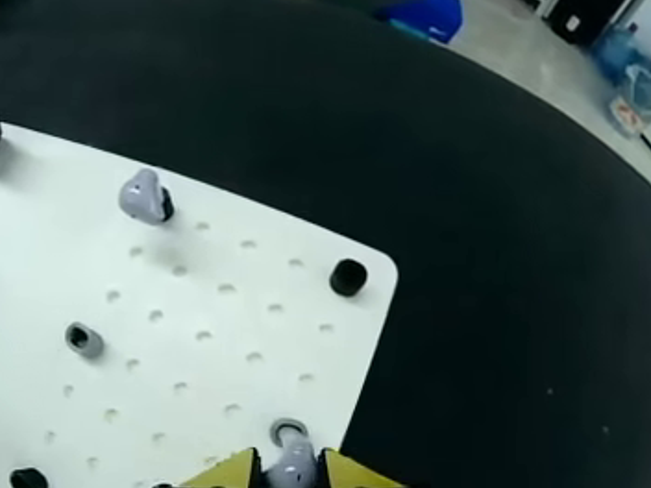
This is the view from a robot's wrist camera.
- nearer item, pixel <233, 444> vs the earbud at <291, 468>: the earbud at <291, 468>
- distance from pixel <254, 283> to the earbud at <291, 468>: 3.0 inches
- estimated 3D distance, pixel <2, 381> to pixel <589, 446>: 10.8 inches
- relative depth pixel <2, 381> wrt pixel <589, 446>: -1.6 inches
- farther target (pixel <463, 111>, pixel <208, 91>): pixel <463, 111>
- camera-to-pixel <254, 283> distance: 5.7 inches
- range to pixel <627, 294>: 7.6 inches
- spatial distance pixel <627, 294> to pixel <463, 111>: 6.1 inches
